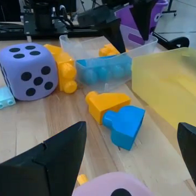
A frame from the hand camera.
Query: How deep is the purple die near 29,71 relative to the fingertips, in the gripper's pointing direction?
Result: about 18.6 centimetres
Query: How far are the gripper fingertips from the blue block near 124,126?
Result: about 14.9 centimetres
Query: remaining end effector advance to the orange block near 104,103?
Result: about 17.3 centimetres
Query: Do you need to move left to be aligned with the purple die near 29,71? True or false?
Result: true
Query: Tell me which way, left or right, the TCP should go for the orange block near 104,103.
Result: left
